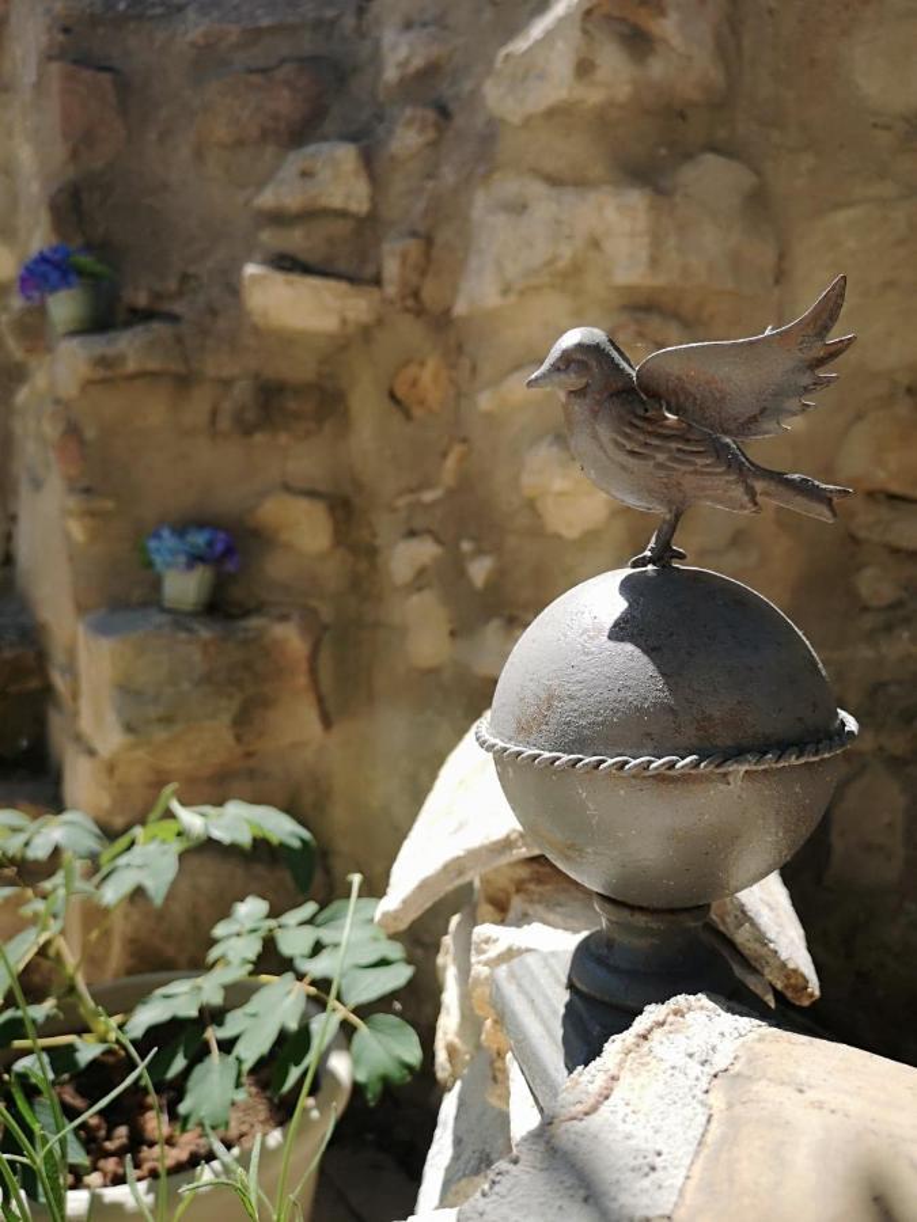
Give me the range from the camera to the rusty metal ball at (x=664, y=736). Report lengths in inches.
26.5 inches.

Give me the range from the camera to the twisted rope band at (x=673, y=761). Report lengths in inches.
26.2 inches.

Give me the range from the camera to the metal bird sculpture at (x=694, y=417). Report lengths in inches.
28.8 inches.

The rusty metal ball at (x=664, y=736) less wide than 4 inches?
No.

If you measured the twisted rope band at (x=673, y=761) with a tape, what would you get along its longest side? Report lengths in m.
0.175 meters.

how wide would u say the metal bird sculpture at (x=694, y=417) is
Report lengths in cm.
13.9 centimeters.

